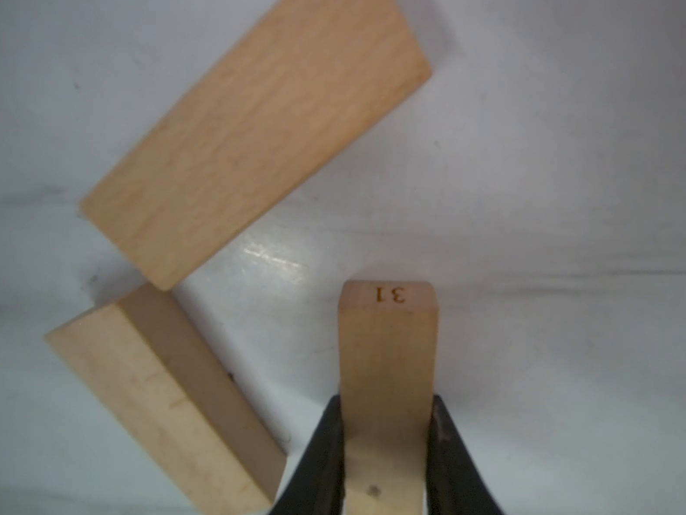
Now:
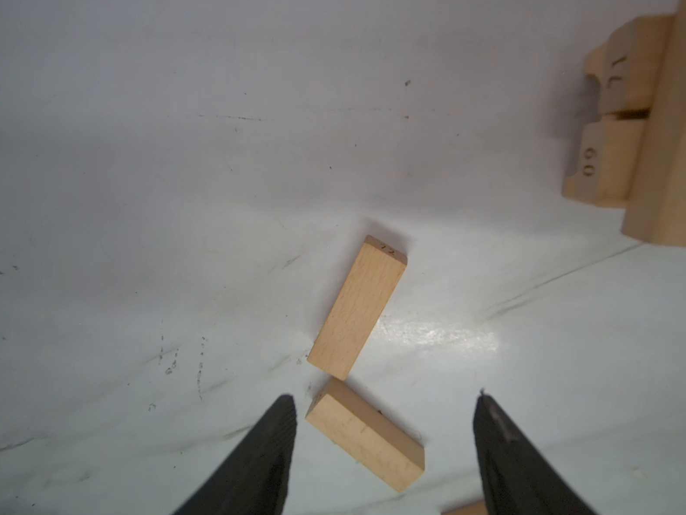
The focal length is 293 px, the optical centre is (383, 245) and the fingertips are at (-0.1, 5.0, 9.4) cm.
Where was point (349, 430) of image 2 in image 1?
[145, 394]
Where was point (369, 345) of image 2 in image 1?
[253, 245]
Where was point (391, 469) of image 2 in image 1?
[210, 486]
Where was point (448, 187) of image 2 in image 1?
out of view
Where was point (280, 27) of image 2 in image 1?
out of view
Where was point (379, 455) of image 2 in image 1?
[195, 458]
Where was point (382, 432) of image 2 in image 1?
[215, 420]
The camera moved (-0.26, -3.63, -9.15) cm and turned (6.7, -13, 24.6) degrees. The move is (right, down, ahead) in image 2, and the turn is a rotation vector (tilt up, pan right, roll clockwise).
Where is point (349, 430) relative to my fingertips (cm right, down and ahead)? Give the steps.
Match in image 1: (145, 394)
Lens distortion: small, but non-square pixels can throw off triangulation
Estimated depth ≈ 17.5 cm
Right of the camera ≈ -2.0 cm
Down from the camera ≈ 10.3 cm
Offset = (right, down, depth) - fingertips = (-2.0, 10.3, 17.5) - (-0.1, 5.0, 9.4) = (-1.9, 5.3, 8.1) cm
Between the fingers? no
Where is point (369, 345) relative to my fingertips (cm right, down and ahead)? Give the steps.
Match in image 1: (253, 245)
Lens distortion: small, but non-square pixels can throw off triangulation
Estimated depth ≈ 17.6 cm
Right of the camera ≈ -0.8 cm
Down from the camera ≈ 5.6 cm
Offset = (right, down, depth) - fingertips = (-0.8, 5.6, 17.6) - (-0.1, 5.0, 9.4) = (-0.7, 0.6, 8.2) cm
Between the fingers? no
